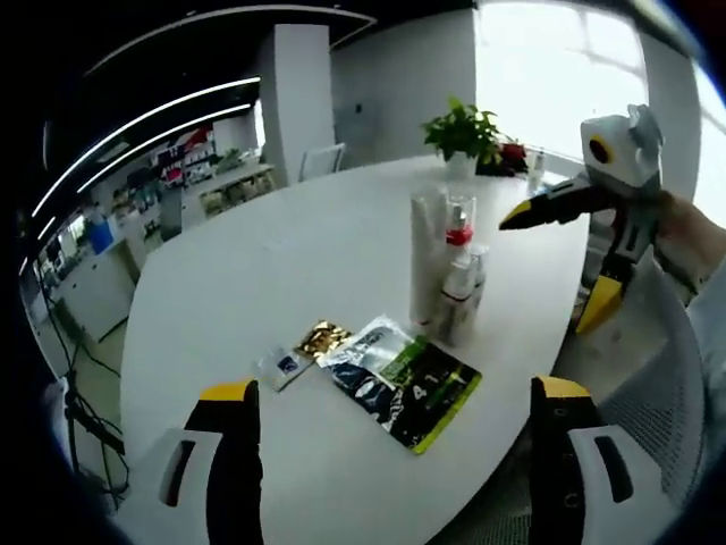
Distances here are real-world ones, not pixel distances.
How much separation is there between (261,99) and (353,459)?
313.2 cm

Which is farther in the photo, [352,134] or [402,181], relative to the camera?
[352,134]

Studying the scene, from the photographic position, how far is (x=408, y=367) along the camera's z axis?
0.855 feet

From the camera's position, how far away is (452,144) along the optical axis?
2.798ft

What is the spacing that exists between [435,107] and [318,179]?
6.093 feet

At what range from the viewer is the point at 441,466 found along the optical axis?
168mm

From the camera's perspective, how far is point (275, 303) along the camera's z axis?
1.196ft

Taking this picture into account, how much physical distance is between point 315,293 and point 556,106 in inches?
96.40

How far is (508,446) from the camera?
0.563 ft

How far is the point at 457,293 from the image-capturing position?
0.760 feet

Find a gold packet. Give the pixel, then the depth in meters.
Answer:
(321, 340), 0.301 meters

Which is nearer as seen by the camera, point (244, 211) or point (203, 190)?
point (244, 211)

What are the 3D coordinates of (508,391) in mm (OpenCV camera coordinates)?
(137, 125, 223)

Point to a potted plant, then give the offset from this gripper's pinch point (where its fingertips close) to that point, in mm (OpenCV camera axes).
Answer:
(463, 132), offset (323, -660, 702)

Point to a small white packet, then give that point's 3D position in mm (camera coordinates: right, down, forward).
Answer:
[279,366], at (-134, 109, 268)

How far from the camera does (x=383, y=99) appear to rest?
227.1 centimetres

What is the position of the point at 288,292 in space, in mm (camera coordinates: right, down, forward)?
(-166, 22, 386)

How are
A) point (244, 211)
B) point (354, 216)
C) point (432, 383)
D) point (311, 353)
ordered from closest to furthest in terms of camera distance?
point (432, 383), point (311, 353), point (354, 216), point (244, 211)

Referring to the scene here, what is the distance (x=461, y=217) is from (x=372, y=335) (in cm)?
18.1

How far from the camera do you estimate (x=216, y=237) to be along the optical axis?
62.6 centimetres
